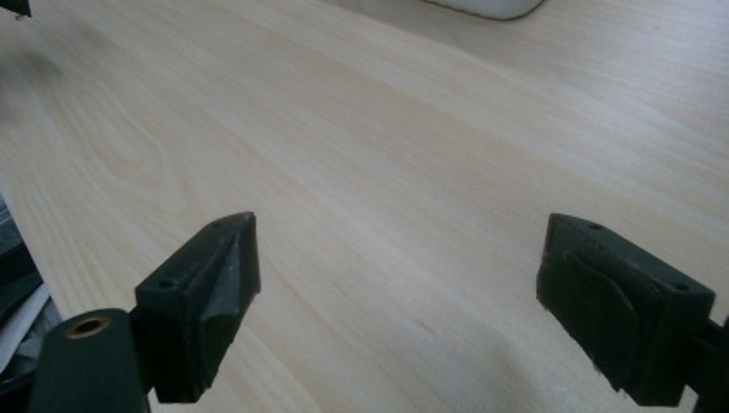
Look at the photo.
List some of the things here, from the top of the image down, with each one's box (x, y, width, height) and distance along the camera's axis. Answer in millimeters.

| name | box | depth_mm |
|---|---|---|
| black object | [536, 213, 193, 200] | 81 |
| black object | [29, 213, 232, 200] | 79 |

